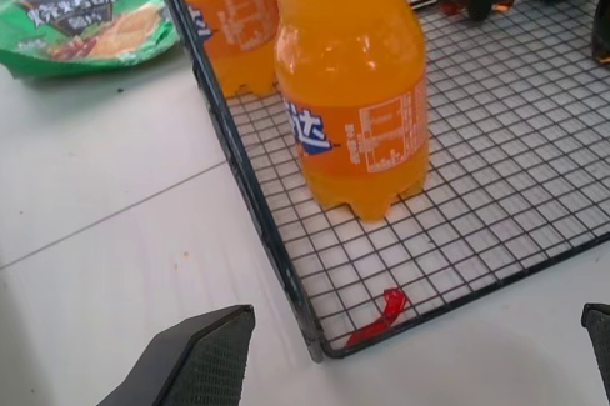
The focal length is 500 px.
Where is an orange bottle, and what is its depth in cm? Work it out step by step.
Position in the image: (351, 90)
Opposite edges: (285, 100), (425, 84)
Size in pixels = √((425 − 285)² + (100 − 84)²) = 141 px
Actual size ≈ 5.7 cm
Depth = focal length × actual size / size in pixels = 500 × 5.7 / 141 = 20.2 cm
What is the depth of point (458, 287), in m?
0.213
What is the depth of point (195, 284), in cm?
23.0
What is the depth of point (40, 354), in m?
0.216
